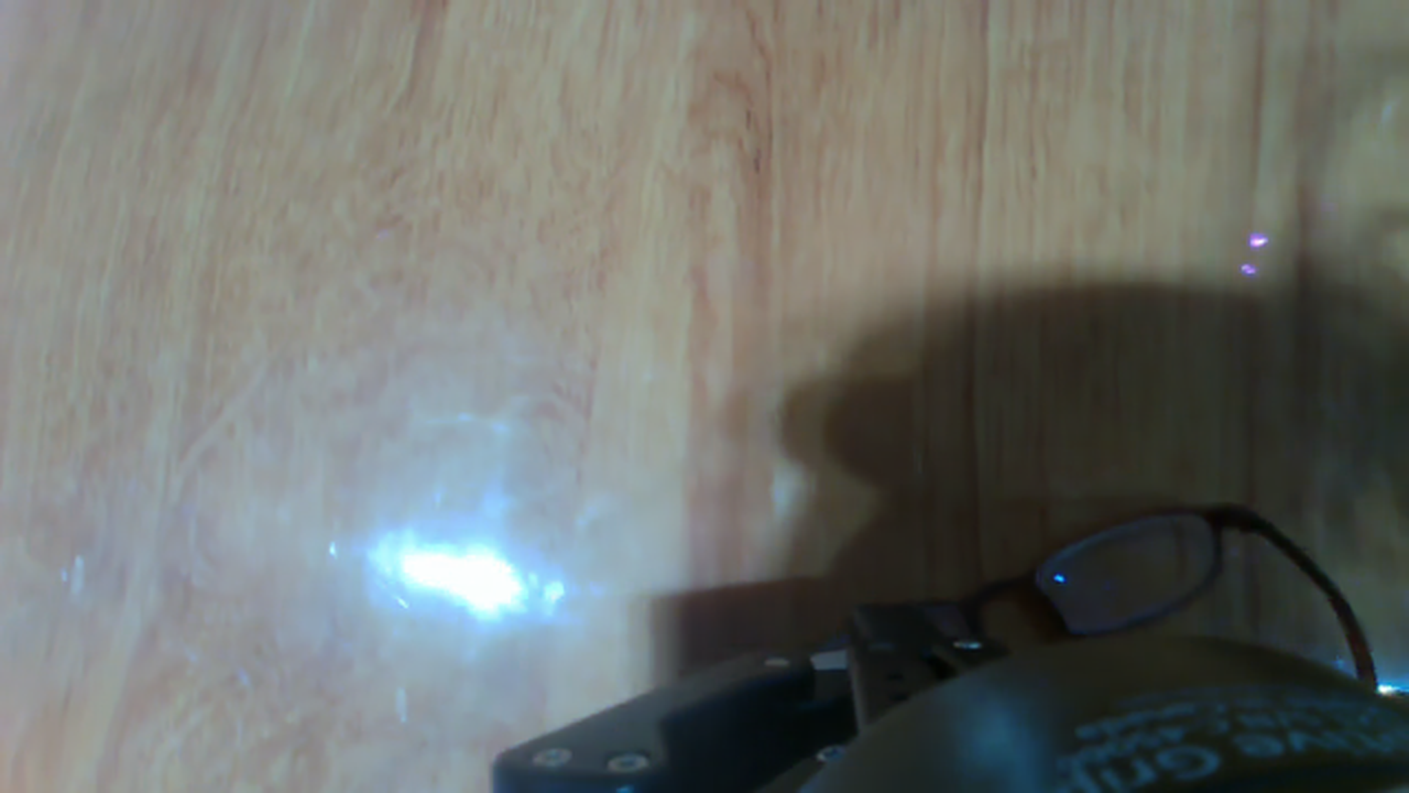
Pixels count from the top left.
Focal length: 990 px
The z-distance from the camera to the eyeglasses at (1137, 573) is 27 cm.
